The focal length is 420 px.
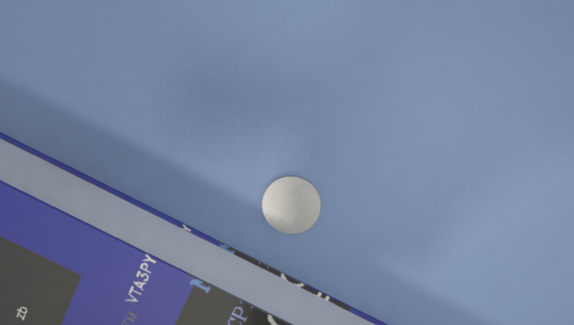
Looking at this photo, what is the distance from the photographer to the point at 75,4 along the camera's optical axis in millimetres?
129

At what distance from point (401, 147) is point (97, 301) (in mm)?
94

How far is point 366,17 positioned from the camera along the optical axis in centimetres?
12.0

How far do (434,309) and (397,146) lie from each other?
0.176 ft

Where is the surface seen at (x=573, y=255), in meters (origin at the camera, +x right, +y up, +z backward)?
(0.087, -0.028, -0.122)

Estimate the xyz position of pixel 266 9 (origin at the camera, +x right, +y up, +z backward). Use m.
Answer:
(-0.006, 0.044, -0.123)

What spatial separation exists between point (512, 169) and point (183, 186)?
0.328 feet

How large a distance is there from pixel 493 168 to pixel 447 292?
0.136 feet

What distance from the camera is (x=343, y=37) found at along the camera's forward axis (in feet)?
0.397

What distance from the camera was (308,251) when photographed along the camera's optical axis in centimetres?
13.2

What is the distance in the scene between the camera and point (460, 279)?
0.127m

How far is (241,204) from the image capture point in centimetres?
13.2

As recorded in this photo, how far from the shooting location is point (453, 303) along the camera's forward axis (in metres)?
0.129

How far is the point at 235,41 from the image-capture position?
12.5cm

